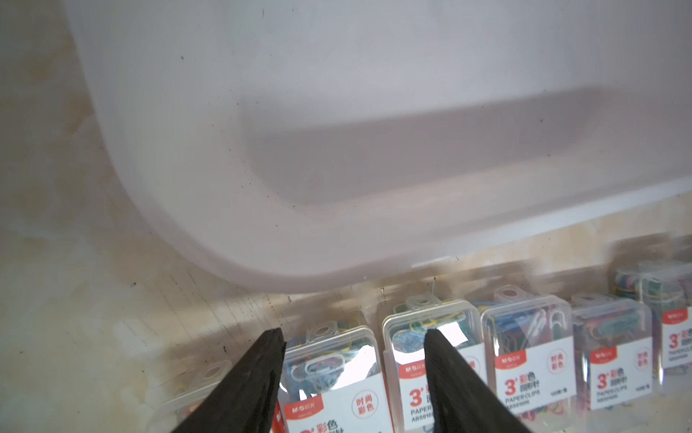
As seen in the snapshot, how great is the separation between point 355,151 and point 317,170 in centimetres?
2.2

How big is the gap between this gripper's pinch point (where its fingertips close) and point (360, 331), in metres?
0.035

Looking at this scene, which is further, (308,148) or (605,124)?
(605,124)

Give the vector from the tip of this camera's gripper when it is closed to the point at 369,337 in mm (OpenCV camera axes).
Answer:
(11, 11, 28)

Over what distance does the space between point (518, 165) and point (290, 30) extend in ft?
0.459

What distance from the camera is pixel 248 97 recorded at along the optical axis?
115 millimetres

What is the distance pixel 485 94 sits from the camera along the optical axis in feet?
0.431

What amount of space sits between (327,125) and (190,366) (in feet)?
0.446

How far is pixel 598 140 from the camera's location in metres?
0.144

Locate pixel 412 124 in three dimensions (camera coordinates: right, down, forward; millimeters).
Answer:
(34, -42, 127)

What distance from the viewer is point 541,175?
0.466ft

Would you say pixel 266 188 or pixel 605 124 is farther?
pixel 605 124

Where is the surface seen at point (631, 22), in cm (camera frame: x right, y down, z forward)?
(16.5, -10.2, 14.0)

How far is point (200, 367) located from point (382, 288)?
104mm

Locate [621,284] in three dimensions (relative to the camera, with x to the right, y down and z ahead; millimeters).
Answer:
(173, 45, 152)

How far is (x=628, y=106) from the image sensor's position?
144 mm

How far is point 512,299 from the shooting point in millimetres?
135

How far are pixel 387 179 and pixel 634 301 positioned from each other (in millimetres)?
156

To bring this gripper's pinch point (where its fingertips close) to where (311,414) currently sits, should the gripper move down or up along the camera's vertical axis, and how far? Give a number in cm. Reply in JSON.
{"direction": "down", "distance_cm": 3.7}

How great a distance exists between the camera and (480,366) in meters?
0.121

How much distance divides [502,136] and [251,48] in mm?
137

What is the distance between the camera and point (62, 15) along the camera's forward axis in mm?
107

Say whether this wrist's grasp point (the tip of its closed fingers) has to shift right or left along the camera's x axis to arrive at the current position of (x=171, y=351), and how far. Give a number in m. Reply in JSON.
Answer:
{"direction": "left", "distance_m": 0.090}

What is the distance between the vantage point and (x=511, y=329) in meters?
0.125
